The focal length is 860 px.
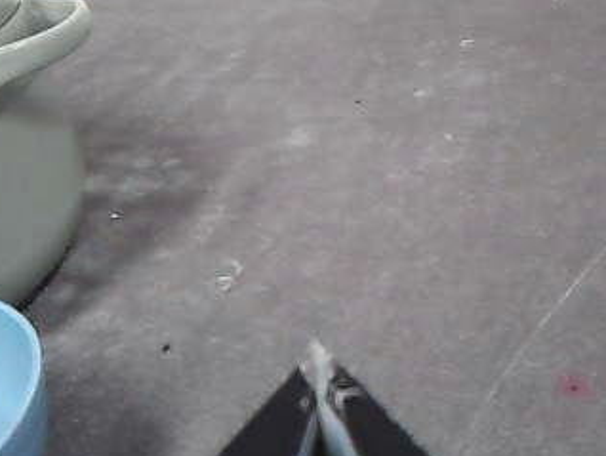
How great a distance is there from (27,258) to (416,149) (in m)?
0.211

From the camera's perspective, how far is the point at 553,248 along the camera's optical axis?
36.9 cm

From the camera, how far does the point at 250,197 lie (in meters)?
0.445

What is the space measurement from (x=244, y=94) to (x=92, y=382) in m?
0.269

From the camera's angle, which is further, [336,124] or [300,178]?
[336,124]

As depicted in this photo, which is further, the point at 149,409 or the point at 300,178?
the point at 300,178

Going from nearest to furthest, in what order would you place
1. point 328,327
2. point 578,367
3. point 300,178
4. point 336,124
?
point 578,367
point 328,327
point 300,178
point 336,124

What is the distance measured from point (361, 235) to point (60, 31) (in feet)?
0.527

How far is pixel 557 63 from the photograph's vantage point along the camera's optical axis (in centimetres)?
53.2

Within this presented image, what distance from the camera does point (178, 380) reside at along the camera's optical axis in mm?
333

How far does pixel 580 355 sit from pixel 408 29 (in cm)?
36.5

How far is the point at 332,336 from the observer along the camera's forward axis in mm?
341

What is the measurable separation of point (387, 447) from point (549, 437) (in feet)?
0.649

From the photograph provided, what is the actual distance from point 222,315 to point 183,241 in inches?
2.60

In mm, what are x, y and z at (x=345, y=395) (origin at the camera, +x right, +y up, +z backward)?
(6, -23, -117)

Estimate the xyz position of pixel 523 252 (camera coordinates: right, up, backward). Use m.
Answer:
(0.095, -0.011, -0.370)

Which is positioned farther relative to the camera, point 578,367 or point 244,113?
point 244,113

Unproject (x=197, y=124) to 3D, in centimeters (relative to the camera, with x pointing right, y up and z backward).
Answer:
(-6.5, 6.4, -53.2)

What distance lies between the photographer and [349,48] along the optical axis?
604 millimetres

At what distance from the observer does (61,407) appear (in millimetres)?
330

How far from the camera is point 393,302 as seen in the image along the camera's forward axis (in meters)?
0.354

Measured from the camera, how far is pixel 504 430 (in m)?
0.287

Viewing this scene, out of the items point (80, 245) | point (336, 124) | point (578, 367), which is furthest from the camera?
point (336, 124)
